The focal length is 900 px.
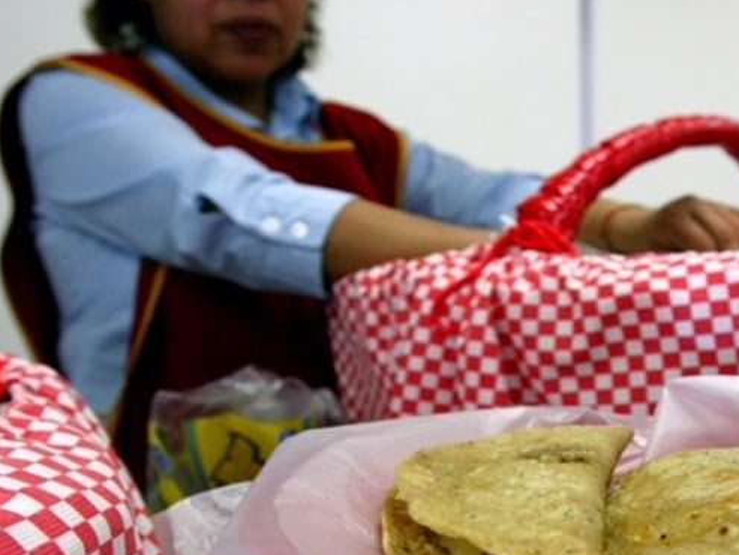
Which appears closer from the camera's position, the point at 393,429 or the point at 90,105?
the point at 393,429

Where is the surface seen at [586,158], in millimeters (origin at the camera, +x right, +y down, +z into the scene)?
(169, -91, 706)

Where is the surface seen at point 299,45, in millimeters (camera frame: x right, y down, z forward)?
(-99, -324, 1313)

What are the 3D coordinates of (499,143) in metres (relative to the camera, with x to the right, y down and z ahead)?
(0.29, -0.30, 2.05)

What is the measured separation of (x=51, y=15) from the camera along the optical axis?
1.36 m

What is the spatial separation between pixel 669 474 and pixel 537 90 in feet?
5.80

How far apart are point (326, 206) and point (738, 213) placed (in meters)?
0.34

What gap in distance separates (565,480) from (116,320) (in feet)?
1.96

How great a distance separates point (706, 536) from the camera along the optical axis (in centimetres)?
38

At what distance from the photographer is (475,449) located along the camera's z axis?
48 centimetres

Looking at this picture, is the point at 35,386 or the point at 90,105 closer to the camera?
the point at 35,386

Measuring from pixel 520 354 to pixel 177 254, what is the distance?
0.36 m

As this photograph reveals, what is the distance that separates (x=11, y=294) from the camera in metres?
1.02

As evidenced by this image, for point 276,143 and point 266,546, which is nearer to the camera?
point 266,546

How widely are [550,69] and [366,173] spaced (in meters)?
1.12

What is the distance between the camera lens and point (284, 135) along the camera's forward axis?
117 centimetres

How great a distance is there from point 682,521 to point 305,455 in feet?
0.61

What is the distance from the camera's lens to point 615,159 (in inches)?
27.6

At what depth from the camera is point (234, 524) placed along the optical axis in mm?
380

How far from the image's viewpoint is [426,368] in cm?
63

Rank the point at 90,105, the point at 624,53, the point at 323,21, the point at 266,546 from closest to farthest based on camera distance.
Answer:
the point at 266,546 < the point at 90,105 < the point at 323,21 < the point at 624,53

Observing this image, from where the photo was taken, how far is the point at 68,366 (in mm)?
972

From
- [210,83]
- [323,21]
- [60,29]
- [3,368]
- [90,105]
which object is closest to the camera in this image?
[3,368]
